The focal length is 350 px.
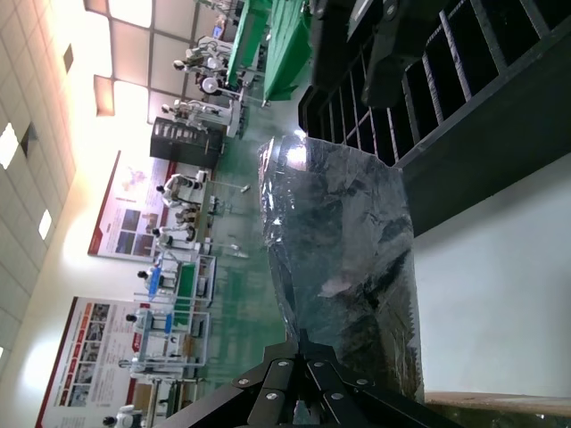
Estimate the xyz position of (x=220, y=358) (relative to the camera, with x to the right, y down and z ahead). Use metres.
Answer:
(-0.888, 2.090, 4.972)

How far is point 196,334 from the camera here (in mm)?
6199

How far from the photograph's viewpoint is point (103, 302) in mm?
6783

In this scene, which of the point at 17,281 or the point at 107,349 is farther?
the point at 107,349

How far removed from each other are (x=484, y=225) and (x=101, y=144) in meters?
8.713

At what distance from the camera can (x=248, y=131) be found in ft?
19.496

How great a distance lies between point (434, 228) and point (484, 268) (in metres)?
0.108

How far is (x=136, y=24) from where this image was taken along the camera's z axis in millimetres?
6969

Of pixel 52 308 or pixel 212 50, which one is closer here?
pixel 212 50

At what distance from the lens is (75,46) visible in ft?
21.672

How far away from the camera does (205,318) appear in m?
6.214

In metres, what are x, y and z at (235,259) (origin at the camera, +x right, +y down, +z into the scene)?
(-0.720, 0.713, 5.262)

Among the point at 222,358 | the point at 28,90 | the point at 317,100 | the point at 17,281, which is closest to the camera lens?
the point at 317,100

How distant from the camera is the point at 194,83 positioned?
8.019 m

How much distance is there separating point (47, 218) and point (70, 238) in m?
0.620

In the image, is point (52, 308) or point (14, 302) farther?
point (52, 308)

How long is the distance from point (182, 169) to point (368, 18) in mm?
8072

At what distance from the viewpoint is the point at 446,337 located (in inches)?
18.83

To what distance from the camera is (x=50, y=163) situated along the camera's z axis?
6343mm

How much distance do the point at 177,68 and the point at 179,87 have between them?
2351 mm

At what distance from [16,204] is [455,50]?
6.706m

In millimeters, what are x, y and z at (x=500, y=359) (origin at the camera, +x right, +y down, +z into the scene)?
(252, 171, 402)

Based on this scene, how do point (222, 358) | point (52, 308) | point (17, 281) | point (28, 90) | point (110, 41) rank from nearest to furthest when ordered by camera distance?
point (222, 358) < point (28, 90) < point (17, 281) < point (52, 308) < point (110, 41)
